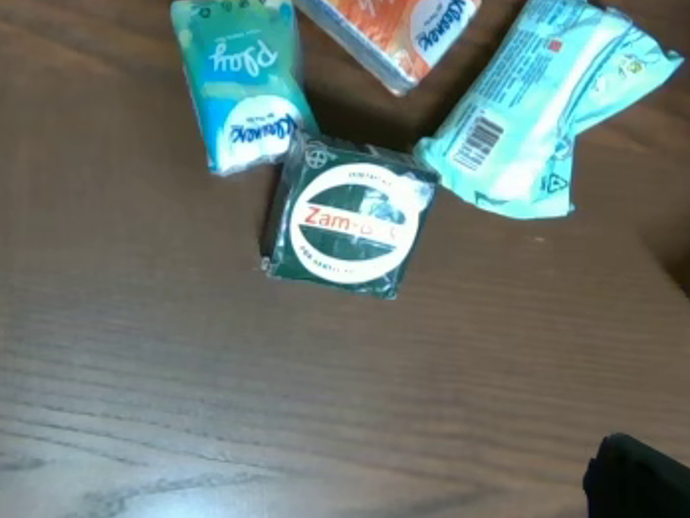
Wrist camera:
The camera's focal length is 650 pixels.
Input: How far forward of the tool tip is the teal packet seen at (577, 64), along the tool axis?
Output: The teal packet seen at (577, 64) is 0.226 metres ahead.
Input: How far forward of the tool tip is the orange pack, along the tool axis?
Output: The orange pack is 0.230 metres ahead.
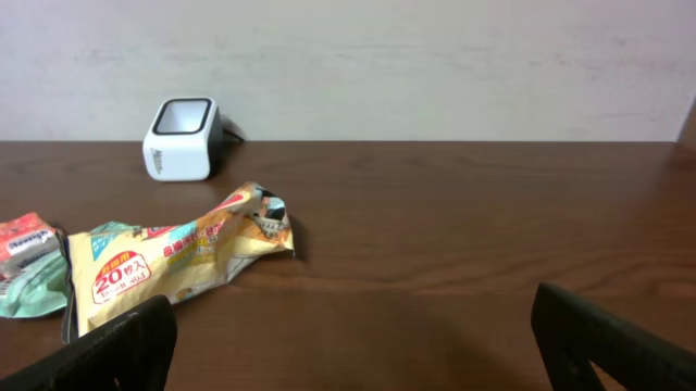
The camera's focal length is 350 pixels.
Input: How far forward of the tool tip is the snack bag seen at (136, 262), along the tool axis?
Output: The snack bag seen at (136, 262) is 0.138 metres ahead.
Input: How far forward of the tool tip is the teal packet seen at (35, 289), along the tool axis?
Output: The teal packet seen at (35, 289) is 0.158 metres ahead.
